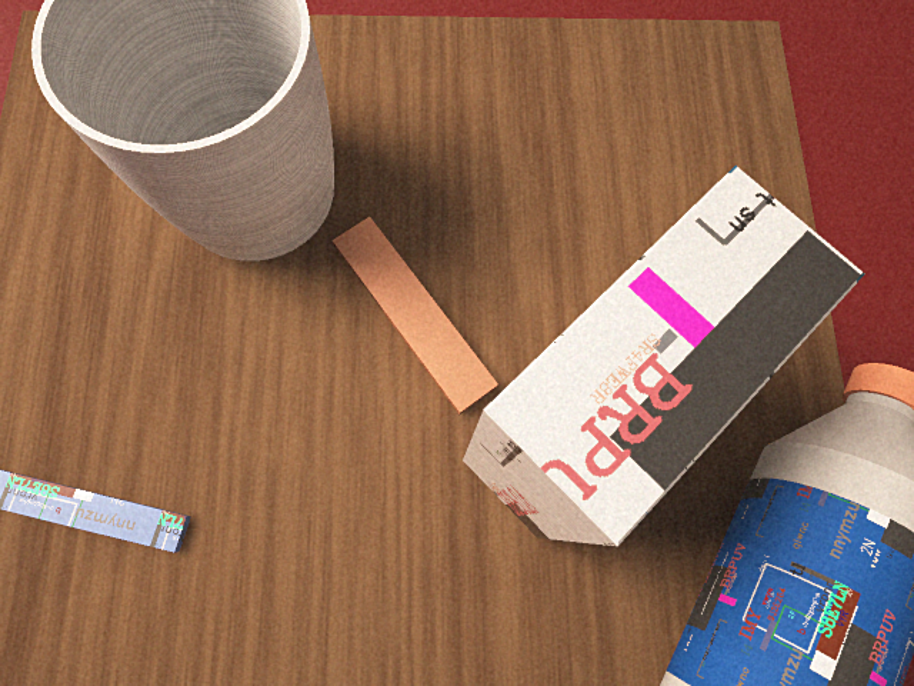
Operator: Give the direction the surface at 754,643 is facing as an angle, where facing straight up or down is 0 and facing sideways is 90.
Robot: approx. 43°
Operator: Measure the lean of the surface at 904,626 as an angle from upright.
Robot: approx. 63°
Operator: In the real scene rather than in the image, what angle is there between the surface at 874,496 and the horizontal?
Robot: approx. 16°
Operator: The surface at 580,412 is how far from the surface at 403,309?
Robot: approx. 153 millimeters
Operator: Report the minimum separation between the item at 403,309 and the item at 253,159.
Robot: approx. 11 millimeters
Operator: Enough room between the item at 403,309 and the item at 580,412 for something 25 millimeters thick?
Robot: no
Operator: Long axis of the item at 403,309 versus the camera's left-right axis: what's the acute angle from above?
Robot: approx. 54°
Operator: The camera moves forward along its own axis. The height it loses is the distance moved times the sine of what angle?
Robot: approx. 74°
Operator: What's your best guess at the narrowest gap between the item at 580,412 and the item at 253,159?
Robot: approx. 122 millimeters
